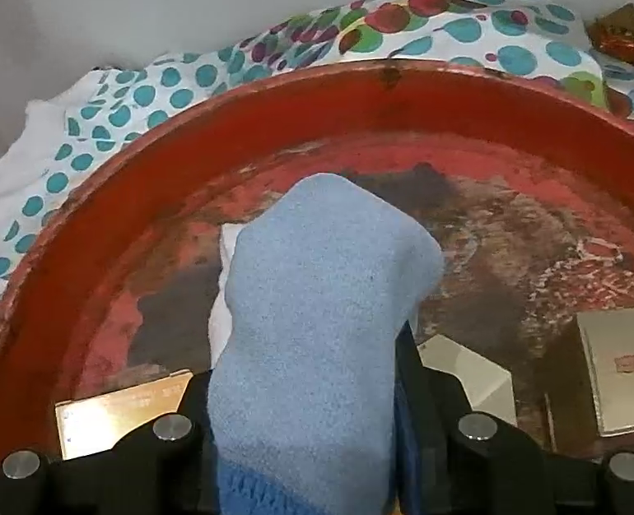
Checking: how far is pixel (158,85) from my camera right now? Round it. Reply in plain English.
It's 48cm away.
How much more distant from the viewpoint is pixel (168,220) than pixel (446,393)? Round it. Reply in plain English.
Looks like 14cm.
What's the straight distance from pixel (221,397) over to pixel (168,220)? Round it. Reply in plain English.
It's about 15cm.
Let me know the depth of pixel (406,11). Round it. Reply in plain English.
29cm, roughly.
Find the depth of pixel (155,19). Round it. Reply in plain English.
The depth is 48cm.
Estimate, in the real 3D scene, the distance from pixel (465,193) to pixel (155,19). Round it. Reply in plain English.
It comes to 41cm.
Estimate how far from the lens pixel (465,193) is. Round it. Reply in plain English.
I'd say 24cm.
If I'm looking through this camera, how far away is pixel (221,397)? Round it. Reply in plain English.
It's 9cm away.
